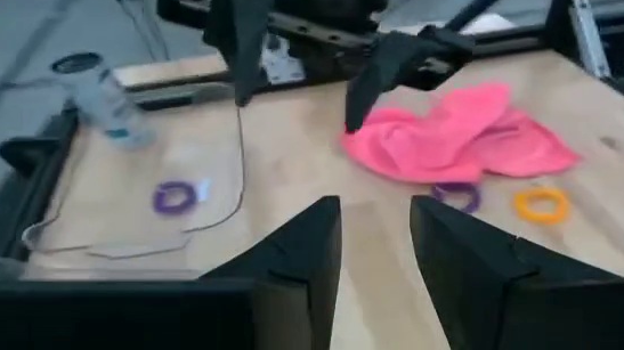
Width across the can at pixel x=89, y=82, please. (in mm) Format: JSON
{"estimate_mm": 55}

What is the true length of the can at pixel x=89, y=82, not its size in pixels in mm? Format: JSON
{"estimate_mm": 132}

